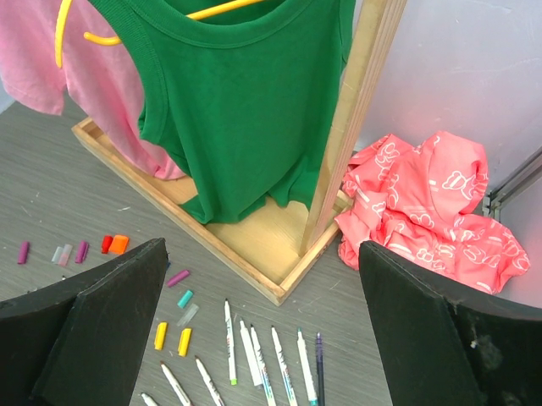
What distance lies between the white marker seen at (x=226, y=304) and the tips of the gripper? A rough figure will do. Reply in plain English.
444 millimeters in a straight line.
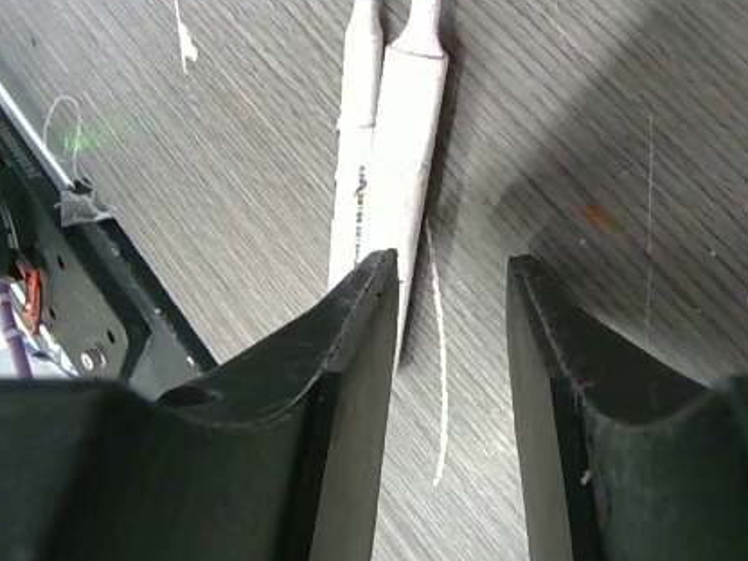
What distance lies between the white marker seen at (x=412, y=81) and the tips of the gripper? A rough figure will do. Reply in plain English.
40 millimeters in a straight line.
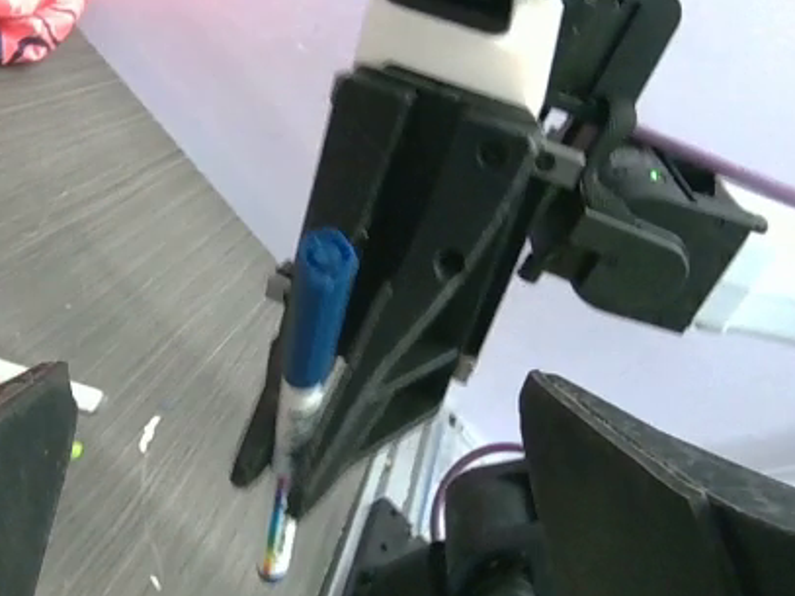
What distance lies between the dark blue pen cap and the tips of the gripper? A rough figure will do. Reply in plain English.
29 millimeters in a straight line.
